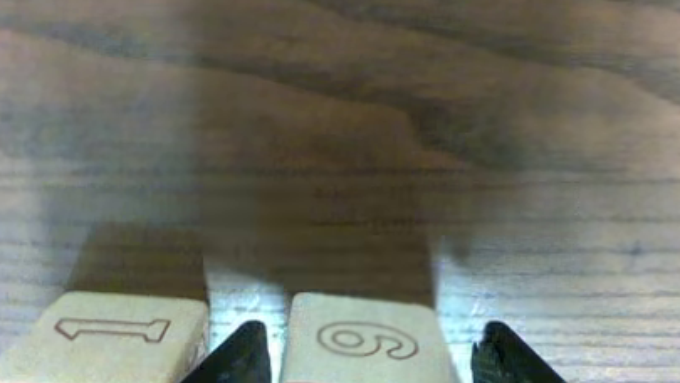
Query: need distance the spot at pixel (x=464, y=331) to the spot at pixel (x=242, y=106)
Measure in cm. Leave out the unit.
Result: 6.5
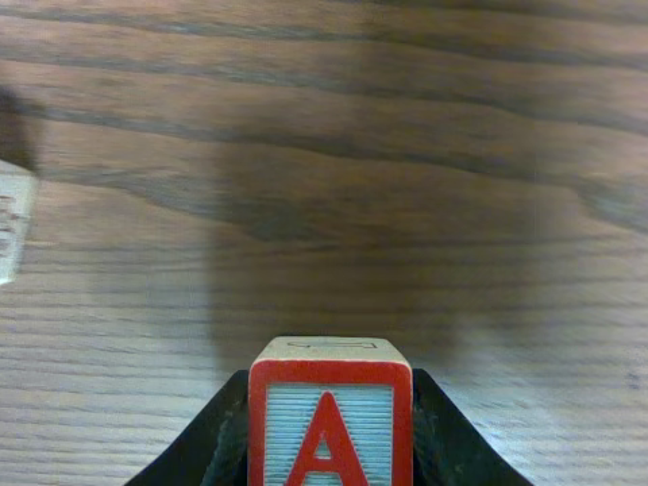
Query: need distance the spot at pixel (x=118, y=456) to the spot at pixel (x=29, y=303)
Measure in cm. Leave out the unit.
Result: 4.7
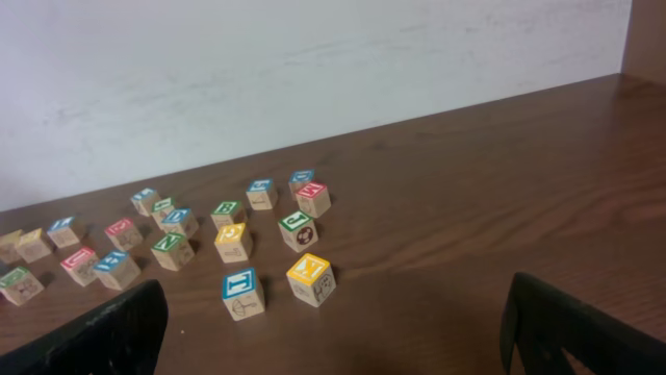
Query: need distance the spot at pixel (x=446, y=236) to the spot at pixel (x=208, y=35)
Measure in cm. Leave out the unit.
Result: 46.1
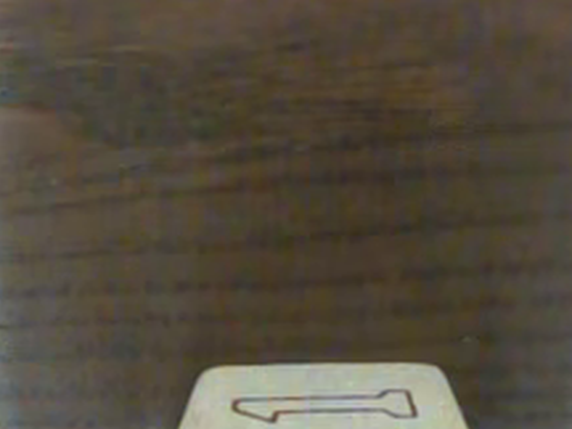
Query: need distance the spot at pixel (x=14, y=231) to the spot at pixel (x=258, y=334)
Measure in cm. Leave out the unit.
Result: 3.1
